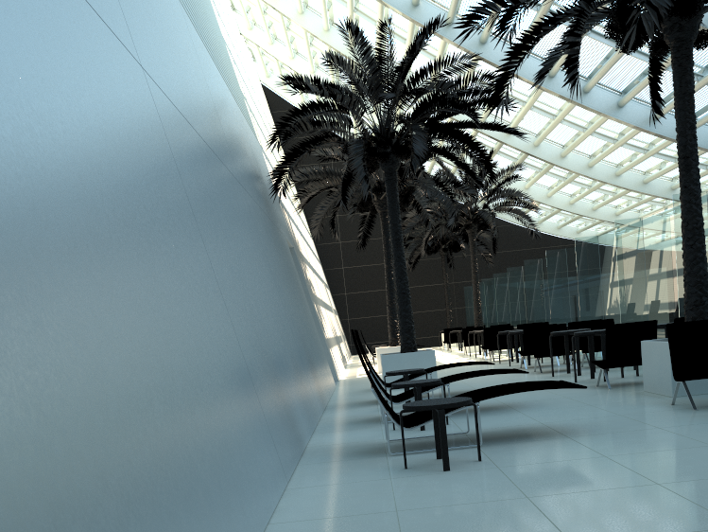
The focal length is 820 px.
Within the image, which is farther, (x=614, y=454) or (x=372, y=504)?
(x=614, y=454)

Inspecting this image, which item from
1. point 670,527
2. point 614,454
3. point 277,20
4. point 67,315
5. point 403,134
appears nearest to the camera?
point 67,315

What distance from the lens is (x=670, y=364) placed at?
371 inches

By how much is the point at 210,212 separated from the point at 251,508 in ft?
11.2

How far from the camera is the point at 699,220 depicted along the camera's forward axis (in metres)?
10.0

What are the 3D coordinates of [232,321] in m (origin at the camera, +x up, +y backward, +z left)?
(-0.43, -6.43, 0.94)

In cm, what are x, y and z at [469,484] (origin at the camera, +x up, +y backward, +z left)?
(-149, -553, -80)

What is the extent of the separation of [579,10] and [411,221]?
19533mm

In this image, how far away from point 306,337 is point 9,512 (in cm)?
1193

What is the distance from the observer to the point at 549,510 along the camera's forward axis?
452 centimetres

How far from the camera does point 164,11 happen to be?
31.3 feet

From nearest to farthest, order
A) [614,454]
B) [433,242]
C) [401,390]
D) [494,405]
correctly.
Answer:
[614,454]
[494,405]
[401,390]
[433,242]

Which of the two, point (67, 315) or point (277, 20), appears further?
point (277, 20)

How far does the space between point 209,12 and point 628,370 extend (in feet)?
35.9

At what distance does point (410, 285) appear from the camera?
133 ft

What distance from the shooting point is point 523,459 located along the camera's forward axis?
6.29 m

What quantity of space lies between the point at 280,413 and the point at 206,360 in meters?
2.50

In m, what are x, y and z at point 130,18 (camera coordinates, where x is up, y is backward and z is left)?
(1.84, -6.86, 1.70)

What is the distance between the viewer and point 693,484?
4815 millimetres

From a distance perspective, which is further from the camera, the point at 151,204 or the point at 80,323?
the point at 151,204

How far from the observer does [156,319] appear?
407cm

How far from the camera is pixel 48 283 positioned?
110 inches

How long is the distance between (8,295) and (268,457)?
3.64 meters
